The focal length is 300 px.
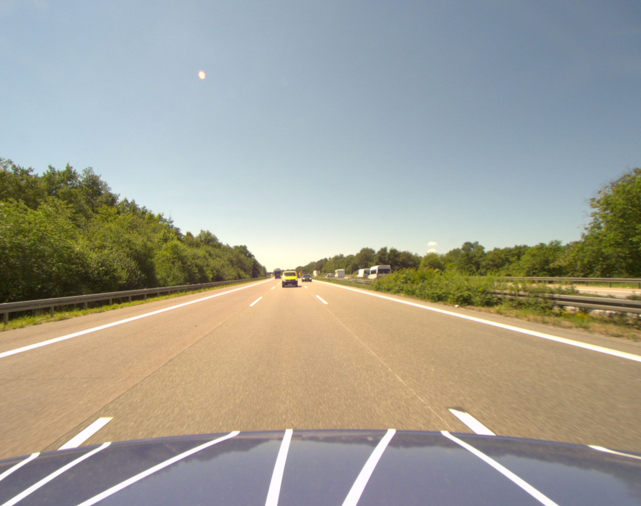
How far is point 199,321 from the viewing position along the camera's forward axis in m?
10.5

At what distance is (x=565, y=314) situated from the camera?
9.71 m

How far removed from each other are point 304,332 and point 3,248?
673 inches

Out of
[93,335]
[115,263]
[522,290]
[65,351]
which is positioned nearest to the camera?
[65,351]

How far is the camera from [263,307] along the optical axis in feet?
48.6

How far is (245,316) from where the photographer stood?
38.3 feet

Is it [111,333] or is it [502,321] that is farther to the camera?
[502,321]

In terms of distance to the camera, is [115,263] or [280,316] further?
[115,263]

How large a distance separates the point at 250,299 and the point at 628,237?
37112 mm

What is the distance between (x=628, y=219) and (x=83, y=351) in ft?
149

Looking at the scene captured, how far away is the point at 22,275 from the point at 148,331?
13760mm

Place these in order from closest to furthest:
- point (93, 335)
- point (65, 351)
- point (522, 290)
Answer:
1. point (65, 351)
2. point (93, 335)
3. point (522, 290)

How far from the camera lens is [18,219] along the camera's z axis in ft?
55.5

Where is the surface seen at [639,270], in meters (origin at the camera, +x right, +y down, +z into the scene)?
(29.78, 1.85, 31.92)

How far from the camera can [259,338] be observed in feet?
25.0

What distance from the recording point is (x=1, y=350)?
6324 mm

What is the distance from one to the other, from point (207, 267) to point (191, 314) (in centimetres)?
3732

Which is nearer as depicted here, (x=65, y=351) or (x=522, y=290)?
(x=65, y=351)

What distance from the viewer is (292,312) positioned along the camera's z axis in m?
12.5

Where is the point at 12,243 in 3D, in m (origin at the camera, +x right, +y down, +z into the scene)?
(-17.93, -0.61, 15.90)

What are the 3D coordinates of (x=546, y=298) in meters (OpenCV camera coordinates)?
(6.98, 1.47, 10.21)

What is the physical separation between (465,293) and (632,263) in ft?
98.1

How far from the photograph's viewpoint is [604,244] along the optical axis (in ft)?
111
